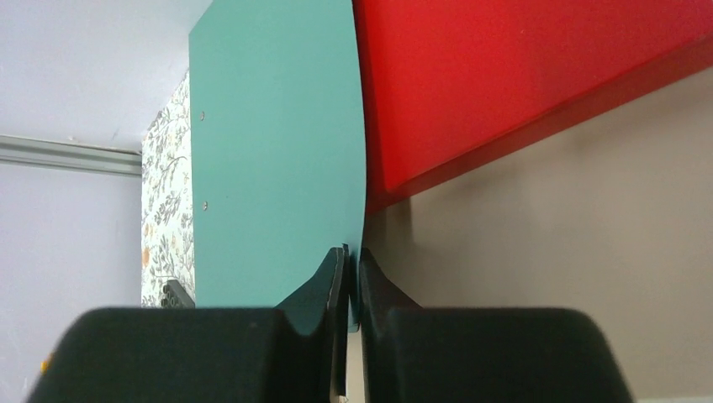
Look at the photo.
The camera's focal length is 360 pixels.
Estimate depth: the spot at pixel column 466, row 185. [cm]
14.3 centimetres
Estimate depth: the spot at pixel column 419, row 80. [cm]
13.8 centimetres
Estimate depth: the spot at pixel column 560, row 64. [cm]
9.8 centimetres
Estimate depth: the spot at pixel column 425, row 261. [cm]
15.9 centimetres
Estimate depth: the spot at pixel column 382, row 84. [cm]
15.3 centimetres
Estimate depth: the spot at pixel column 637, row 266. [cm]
10.3 centimetres
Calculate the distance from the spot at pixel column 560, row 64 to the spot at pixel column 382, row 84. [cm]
7.2 centimetres
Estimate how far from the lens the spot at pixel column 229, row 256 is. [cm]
25.5 centimetres
